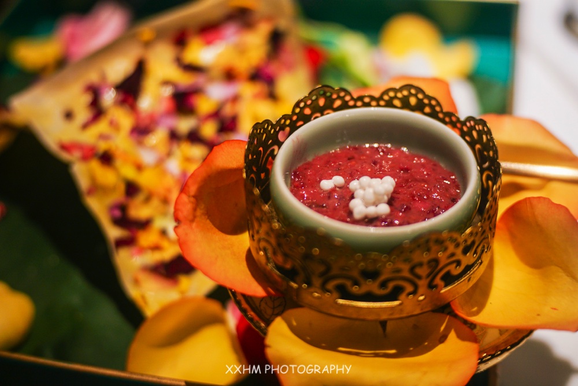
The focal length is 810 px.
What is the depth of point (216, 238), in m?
0.24
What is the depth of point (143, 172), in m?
0.36
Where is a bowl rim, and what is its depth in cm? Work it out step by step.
Pixel: (365, 230)
Edges: (270, 181), (478, 179)
Size in the image = √((478 − 270)² + (181 − 179)²) = 208 px
Actual size ≈ 5.8 cm
Distance = focal length × actual size / size in the image = 810 × 5.8 / 208 = 22.6 cm
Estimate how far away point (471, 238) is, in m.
0.22
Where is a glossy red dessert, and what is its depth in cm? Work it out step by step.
Pixel: (380, 163)
Edges: (292, 179), (459, 188)
Size in the image = √((459 − 292)² + (188 − 179)²) = 167 px
Actual size ≈ 5.0 cm
Distance = focal length × actual size / size in the image = 810 × 5.0 / 167 = 24.3 cm
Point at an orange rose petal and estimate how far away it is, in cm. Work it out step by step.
Pixel: (219, 222)
Edges: (209, 153), (229, 286)
Size in the image = √((229 − 209)² + (286 − 153)²) = 134 px
Actual size ≈ 4.0 cm
Distance = focal length × actual size / size in the image = 810 × 4.0 / 134 = 24.2 cm
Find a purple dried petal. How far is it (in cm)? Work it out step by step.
Pixel: (172, 267)
Edges: (148, 270), (193, 267)
Size in the image = √((193 − 148)² + (270 − 267)²) = 45 px
Actual size ≈ 1.8 cm
Distance = focal length × actual size / size in the image = 810 × 1.8 / 45 = 32.4 cm
